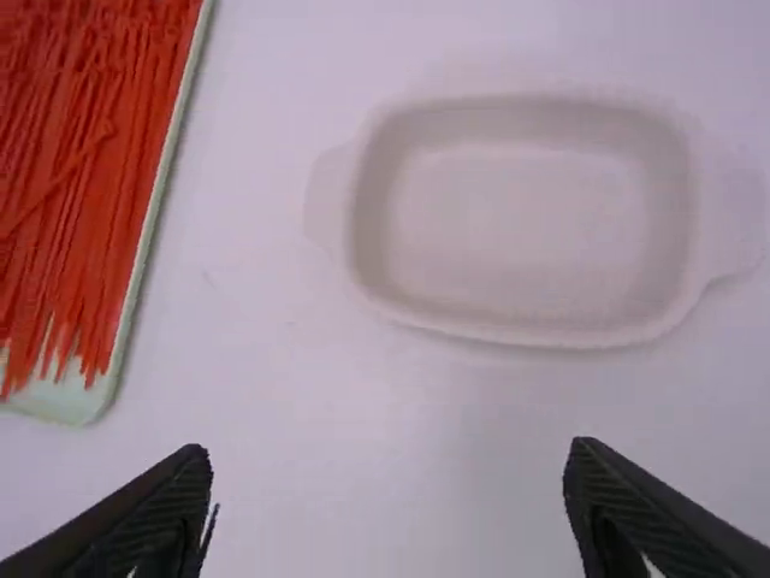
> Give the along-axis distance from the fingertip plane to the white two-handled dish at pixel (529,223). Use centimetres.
~21.1 cm.
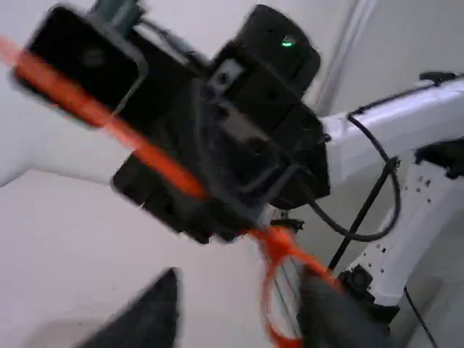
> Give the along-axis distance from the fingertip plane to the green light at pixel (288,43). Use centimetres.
~16.2 cm.
